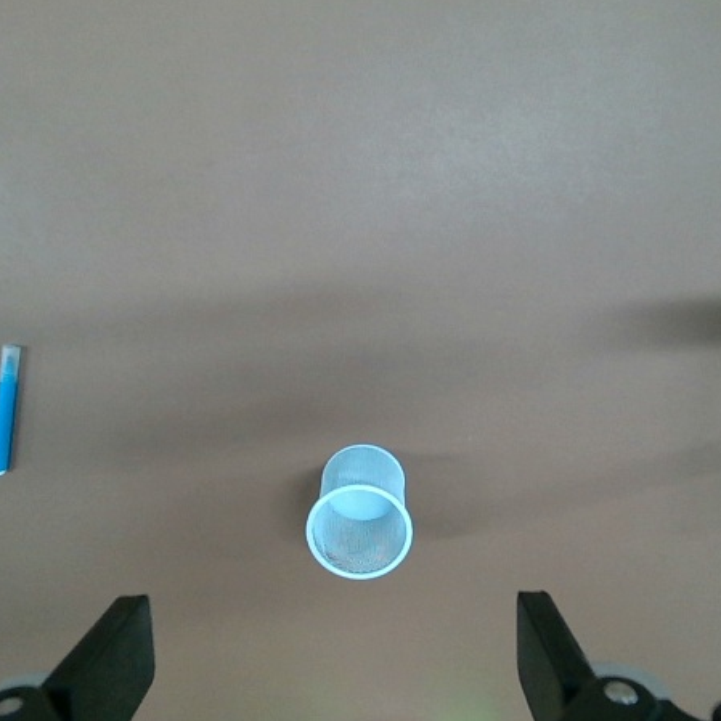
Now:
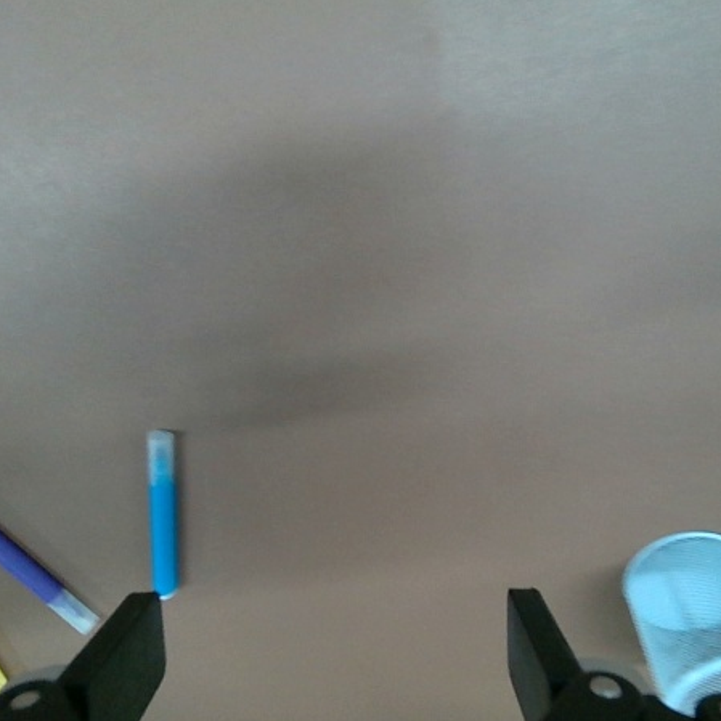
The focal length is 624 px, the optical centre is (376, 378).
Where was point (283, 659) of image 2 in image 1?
[81, 537]
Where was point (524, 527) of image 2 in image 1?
[254, 434]
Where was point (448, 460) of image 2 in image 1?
[205, 380]
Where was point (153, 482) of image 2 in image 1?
[1, 380]
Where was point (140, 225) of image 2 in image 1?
[19, 203]
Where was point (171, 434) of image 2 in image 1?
[19, 348]
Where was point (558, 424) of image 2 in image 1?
[274, 361]
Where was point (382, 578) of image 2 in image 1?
[158, 470]
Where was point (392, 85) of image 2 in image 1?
[180, 142]
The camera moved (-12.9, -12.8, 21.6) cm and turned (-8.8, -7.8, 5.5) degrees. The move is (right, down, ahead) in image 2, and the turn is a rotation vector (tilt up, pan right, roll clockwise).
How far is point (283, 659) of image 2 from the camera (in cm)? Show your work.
Match in image 1: (81, 537)
Lens distortion: small
Without the rotation = (81, 537) rotated by (8.8, 7.8, -5.5) degrees = (196, 454)
Parallax in y = 454 - 659 = -205 px
Pixels from centre = 454 - 378 = 76 px
Depth = (focal length * move down - pixels from centre * move ahead) / parallax = (624 * (-12.8) - 76 * 21.6) / (-205) = (-7987.2 - 1641.6) / (-205) = -9628.8 / (-205) = 47.0 cm
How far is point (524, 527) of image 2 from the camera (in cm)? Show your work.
Match in image 1: (254, 434)
Lens distortion: small
Without the rotation = (254, 434) rotated by (8.8, 7.8, -5.5) degrees = (342, 345)
Parallax in x = 342 - 524 = -182 px
Pixels from centre = 342 - 376 = -34 px
Depth = (focal length * move right - pixels from centre * move ahead) / parallax = (624 * (-12.9) - (-34) * 21.6) / (-182) = (-8049.6 - (-734.4)) / (-182) = -7315.2 / (-182) = 40.2 cm
